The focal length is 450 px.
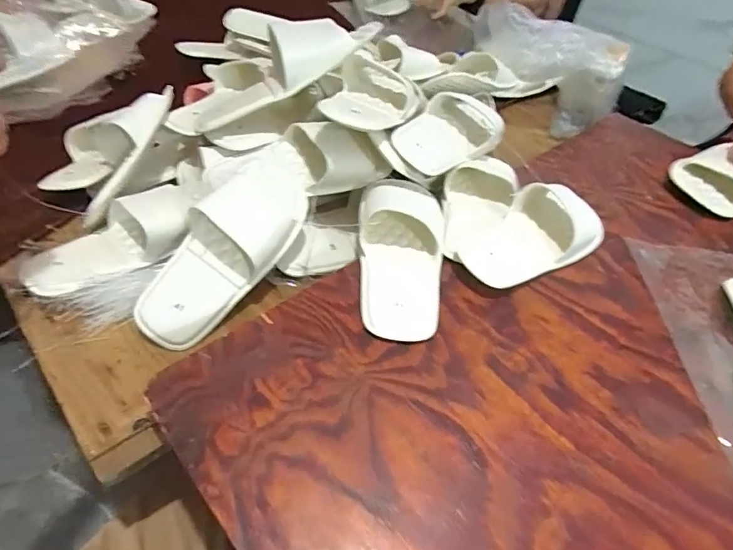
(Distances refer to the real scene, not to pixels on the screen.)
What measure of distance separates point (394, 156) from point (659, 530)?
0.435 m

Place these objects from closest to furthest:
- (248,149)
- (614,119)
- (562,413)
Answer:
1. (562,413)
2. (248,149)
3. (614,119)

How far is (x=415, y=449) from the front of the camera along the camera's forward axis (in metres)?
0.367

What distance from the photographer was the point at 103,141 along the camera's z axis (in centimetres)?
63.5

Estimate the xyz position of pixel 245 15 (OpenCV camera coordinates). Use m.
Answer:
(-0.234, -0.504, 0.867)

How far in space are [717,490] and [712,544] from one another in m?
0.050

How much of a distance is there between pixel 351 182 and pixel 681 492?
0.448m

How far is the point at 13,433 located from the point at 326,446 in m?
0.996

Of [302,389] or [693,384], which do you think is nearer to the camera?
[302,389]

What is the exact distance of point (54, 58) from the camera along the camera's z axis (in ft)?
2.543

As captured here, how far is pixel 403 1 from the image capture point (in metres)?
1.204

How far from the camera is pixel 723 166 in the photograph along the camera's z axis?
0.655 m

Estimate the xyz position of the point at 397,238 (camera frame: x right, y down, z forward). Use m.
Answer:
(0.036, -0.042, 0.525)

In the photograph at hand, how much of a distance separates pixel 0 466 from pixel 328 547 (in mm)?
997

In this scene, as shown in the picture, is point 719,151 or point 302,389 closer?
point 302,389

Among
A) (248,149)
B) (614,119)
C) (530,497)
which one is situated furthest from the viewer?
(614,119)

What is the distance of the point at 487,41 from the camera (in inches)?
34.33

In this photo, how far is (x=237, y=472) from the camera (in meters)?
0.343

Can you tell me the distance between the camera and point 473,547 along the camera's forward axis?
32.6 centimetres

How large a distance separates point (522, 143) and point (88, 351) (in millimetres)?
807

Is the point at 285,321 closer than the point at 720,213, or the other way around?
the point at 285,321

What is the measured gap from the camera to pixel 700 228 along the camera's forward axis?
62.4 centimetres

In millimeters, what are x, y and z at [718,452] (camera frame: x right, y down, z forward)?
(312, 158, 397)
